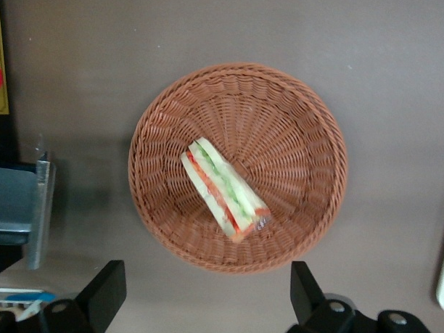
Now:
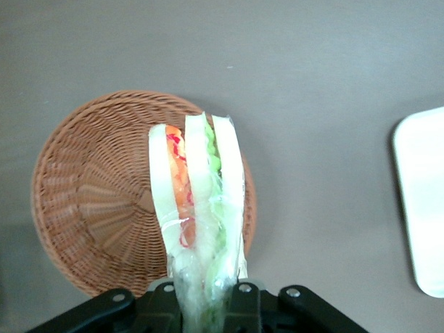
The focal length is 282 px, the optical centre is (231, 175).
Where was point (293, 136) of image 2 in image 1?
[381, 148]
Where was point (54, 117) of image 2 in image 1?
[162, 64]
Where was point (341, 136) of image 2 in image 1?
[423, 159]
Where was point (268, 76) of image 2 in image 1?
[381, 86]
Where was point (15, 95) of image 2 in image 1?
[129, 30]
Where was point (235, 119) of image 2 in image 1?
[336, 117]
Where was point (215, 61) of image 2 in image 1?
[338, 57]
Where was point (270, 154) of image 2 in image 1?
[356, 158]
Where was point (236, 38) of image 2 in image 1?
[365, 41]
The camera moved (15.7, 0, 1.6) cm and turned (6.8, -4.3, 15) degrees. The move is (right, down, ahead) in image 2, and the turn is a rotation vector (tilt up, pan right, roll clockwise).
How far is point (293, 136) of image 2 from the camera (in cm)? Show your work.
In image 1: (381, 148)
Lens distortion: small
With the camera's turn undone = (381, 148) rotated by (-6.8, 4.3, -15) degrees = (399, 139)
Disparity in x = 399 − 293 = 106 px
Pixels from centre = 399 − 231 = 168 px
Depth = (focal length × move right − pixels from centre × move ahead) ÷ disparity = (282 × 15.7 − 168 × 1.6) ÷ 106 = (4427.4 − 268.8) ÷ 106 = 4158.6 ÷ 106 = 39.2 cm
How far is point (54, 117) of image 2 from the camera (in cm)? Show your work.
In image 1: (162, 64)
Lens distortion: small
With the camera's turn undone = (162, 64) rotated by (-6.8, 4.3, -15) degrees = (165, 120)
Disparity in x = 165 − 54 = 111 px
Pixels from centre = 165 − 231 = -66 px
Depth = (focal length × move right − pixels from centre × move ahead) ÷ disparity = (282 × 15.7 − (-66) × 1.6) ÷ 111 = (4427.4 − (-105.6)) ÷ 111 = 4533 ÷ 111 = 40.8 cm
